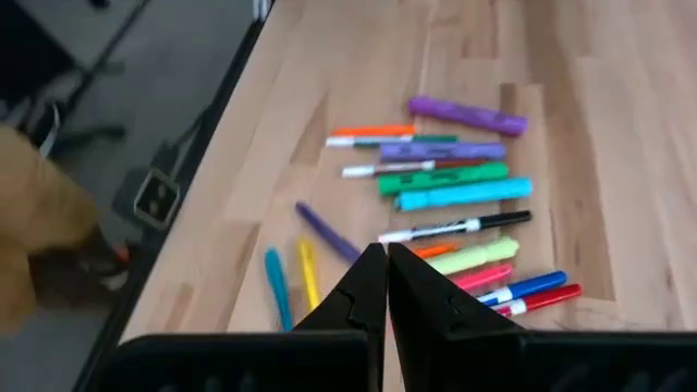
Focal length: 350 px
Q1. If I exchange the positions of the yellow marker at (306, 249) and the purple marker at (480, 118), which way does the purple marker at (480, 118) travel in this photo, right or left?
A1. Left

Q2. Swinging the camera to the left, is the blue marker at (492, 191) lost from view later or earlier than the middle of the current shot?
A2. Earlier

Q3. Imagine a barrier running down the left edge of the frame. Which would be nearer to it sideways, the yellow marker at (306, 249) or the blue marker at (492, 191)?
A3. The yellow marker

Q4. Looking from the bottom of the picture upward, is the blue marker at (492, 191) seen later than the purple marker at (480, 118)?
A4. No

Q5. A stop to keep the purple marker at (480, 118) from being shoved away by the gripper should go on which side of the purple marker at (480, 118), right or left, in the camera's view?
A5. Right

